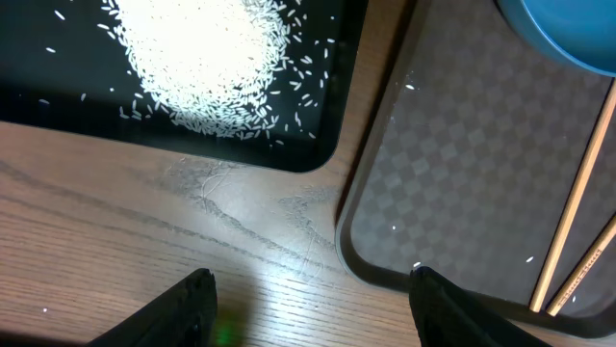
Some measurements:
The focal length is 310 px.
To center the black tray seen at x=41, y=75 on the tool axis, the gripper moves 19 cm left and 4 cm up.
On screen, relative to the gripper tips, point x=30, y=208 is higher.
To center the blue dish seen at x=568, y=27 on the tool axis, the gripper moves 20 cm right and 7 cm up.
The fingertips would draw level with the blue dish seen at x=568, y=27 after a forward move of 19 cm.
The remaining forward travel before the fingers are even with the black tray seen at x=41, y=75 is 15 cm.
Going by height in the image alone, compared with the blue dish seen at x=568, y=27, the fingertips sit lower.
